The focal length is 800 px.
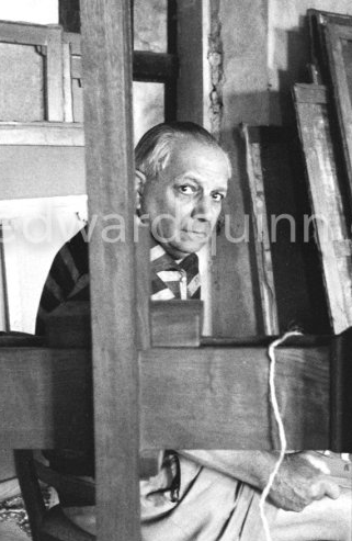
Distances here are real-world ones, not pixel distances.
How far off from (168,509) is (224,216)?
247cm

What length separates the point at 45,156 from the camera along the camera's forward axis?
347 centimetres

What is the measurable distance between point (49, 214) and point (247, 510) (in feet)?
6.78

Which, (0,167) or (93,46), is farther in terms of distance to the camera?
(0,167)

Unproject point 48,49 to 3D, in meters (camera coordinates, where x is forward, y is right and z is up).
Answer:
(3.48, -0.56, 0.96)

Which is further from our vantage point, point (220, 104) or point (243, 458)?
point (220, 104)

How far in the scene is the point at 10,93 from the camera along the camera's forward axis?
135 inches

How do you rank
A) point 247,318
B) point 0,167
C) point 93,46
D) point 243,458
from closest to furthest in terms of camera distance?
1. point 93,46
2. point 243,458
3. point 0,167
4. point 247,318

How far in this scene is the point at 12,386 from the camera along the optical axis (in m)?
1.09

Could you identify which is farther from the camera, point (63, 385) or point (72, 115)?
point (72, 115)

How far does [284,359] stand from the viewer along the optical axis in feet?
3.43

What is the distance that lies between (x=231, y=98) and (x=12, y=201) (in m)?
1.35

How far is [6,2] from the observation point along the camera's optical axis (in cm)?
358

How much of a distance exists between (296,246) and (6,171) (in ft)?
4.88

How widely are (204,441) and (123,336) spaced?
0.19 metres

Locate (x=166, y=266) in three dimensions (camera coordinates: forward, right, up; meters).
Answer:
(2.01, -0.02, 0.01)

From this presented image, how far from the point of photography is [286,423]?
1058mm

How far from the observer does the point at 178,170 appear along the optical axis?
80.9 inches

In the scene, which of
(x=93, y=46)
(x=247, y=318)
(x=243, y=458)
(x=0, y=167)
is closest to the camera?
(x=93, y=46)

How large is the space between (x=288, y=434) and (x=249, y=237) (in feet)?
9.80

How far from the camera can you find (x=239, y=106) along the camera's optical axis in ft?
13.4

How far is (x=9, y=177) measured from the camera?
133 inches

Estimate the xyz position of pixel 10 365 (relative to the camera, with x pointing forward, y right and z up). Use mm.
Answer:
(1084, -224, -129)
